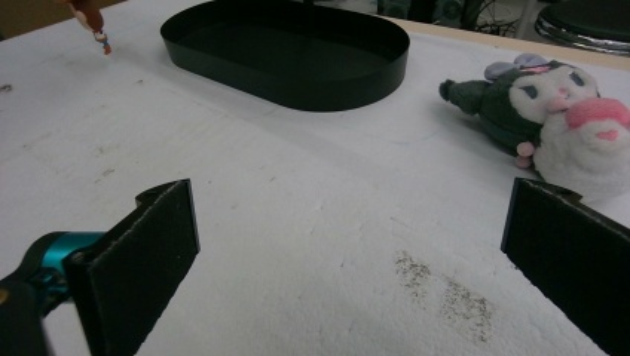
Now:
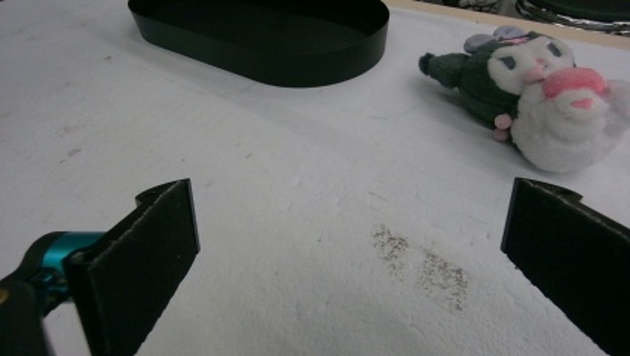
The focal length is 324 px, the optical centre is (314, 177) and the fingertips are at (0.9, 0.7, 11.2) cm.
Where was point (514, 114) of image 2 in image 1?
[536, 142]
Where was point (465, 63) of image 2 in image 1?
[486, 90]
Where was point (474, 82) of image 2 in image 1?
[495, 109]
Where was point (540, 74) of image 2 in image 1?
[563, 104]
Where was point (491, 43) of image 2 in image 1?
[512, 72]
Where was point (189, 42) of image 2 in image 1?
[216, 67]
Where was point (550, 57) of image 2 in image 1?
[573, 86]
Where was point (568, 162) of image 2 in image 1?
[593, 192]
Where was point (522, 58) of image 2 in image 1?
[544, 87]
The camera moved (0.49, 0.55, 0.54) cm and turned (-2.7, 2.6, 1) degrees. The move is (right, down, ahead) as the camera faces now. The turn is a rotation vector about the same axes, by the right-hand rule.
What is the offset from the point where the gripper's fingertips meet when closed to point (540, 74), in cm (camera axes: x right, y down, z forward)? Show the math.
Match in image 1: (563, 104)
Lens distortion: small
Without the rotation = (563, 104) rotated by (2.7, -2.6, -1) degrees = (542, 86)
Parallax in y = 86 − 74 = 12 px
Pixels from centre = 86 − 177 = -91 px
Depth = (focal length × move down − pixels from centre × move ahead) ÷ parallax = (324 × 0.55 − (-91) × 0.54) ÷ 12 = (178.2 − (-49.14)) ÷ 12 = 227.34 ÷ 12 = 18.9 cm
Right of the camera = (x − centre x) × depth ÷ focal length = (540 − 314) × 18.9 ÷ 324 = 13.2 cm
Down from the camera = (y − centre y) × depth ÷ focal length = (74 − 177) × 18.9 ÷ 324 = -6.0 cm
Offset = (right, down, depth) − fingertips = (13.2, -6.0, 18.9) − (0.9, 0.7, 11.2) = (12.3, -6.7, 7.7) cm
Is that point where the fingertips would close? no
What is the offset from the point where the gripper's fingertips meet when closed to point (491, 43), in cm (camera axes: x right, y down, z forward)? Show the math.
Match in image 1: (512, 72)
Lens distortion: small
Without the rotation = (512, 72) rotated by (2.7, -2.6, -1) degrees = (493, 55)
Parallax in y = 55 − 43 = 12 px
Pixels from centre = 55 − 177 = -122 px
Depth = (focal length × move down − pixels from centre × move ahead) ÷ parallax = (324 × 0.55 − (-122) × 0.54) ÷ 12 = (178.2 − (-65.88)) ÷ 12 = 244.08 ÷ 12 = 20.3 cm
Right of the camera ≈ 11.2 cm
Down from the camera ≈ -8.5 cm
Offset = (right, down, depth) − fingertips = (11.2, -8.5, 20.3) − (0.9, 0.7, 11.2) = (10.3, -9.2, 9.1) cm
Is that point where the fingertips would close? no
